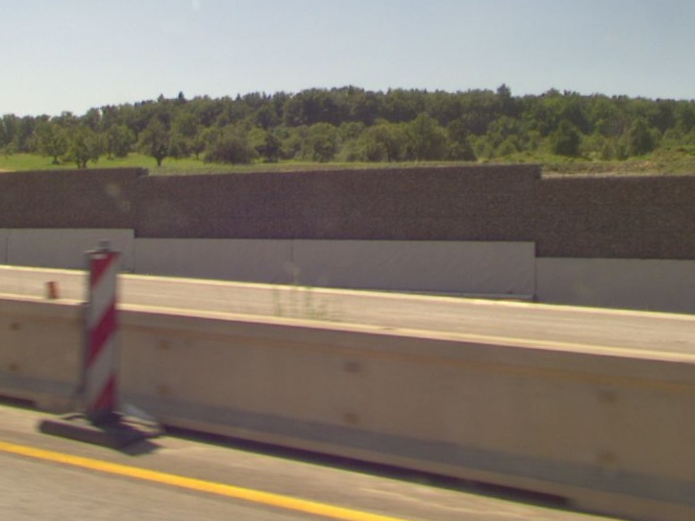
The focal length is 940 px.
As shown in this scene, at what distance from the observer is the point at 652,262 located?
3628 centimetres

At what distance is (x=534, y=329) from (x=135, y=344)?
20.7 meters

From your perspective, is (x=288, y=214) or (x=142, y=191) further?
(x=142, y=191)

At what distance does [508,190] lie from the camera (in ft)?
127

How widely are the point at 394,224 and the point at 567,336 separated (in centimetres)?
1688

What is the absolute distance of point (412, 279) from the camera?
4036cm

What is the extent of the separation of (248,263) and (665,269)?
18028mm

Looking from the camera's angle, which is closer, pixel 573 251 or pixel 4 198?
pixel 573 251

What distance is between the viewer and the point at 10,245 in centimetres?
5050

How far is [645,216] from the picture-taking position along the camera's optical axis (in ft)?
120

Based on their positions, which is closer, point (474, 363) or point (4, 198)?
point (474, 363)

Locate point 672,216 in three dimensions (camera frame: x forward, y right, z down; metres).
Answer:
(36.20, 11.90, -1.61)

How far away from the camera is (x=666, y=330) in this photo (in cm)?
2760

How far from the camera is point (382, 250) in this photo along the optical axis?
40.9 meters

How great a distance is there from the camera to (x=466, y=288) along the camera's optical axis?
3933 centimetres

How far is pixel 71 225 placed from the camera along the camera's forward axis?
48946 mm

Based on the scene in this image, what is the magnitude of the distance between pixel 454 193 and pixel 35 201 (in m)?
23.7

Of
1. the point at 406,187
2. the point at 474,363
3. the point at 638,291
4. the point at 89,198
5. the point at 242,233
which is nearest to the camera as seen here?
the point at 474,363

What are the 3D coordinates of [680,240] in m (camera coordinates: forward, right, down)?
(36.13, 12.12, -0.78)

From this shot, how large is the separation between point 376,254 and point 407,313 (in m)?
12.0

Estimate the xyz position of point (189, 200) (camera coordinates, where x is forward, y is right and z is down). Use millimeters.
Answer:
(45498, -7716, -2838)

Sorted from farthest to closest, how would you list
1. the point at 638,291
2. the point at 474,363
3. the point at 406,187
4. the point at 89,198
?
the point at 89,198, the point at 406,187, the point at 638,291, the point at 474,363

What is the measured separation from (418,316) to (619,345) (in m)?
6.58
